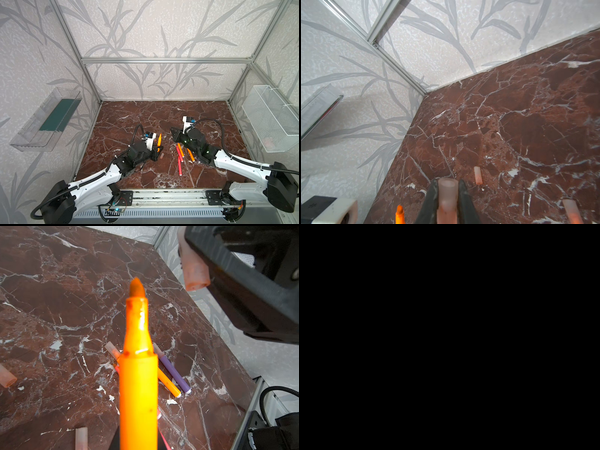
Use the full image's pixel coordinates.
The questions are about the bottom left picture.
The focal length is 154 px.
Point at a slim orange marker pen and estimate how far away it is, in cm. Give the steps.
Pixel: (138, 399)
Opposite edges: (119, 381), (157, 380)
Apparent size = sqrt((157 - 119)^2 + (381 - 380)^2) = 38 px
Actual size ≈ 1.4 cm
Depth = focal length * actual size / apparent size = 154 * 1.4 / 38 = 5.7 cm
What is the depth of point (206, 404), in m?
0.372
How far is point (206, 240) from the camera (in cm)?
8.7
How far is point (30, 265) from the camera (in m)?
0.311
